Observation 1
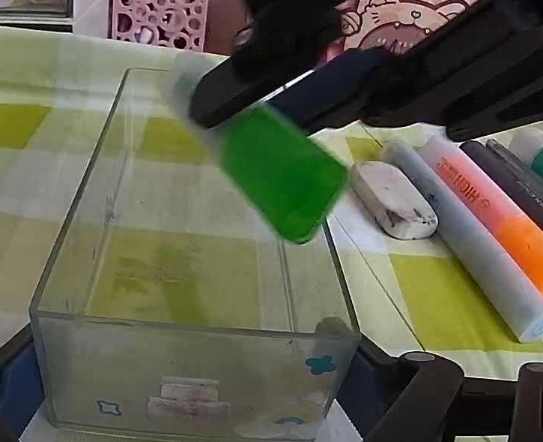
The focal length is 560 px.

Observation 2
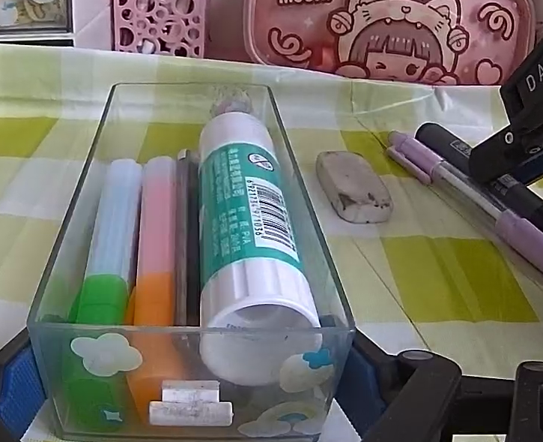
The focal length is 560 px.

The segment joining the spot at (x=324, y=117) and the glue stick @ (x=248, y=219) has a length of 20 centimetres.
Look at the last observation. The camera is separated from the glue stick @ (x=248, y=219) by 15 centimetres.
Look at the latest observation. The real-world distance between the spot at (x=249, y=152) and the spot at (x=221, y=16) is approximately 29 centimetres.
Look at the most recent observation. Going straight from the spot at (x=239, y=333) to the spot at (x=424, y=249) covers 13 centimetres.
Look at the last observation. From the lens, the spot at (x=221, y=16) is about 42 centimetres away.
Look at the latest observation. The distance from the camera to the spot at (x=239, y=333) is 11 centimetres.
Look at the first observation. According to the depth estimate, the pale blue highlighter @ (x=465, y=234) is 22 centimetres from the camera.
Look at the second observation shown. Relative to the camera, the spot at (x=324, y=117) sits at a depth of 33 centimetres.
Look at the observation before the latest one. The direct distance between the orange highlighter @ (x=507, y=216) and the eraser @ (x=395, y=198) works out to 5 centimetres.
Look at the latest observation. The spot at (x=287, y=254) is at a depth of 14 centimetres.
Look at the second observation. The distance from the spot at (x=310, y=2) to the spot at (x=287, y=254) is 27 centimetres.
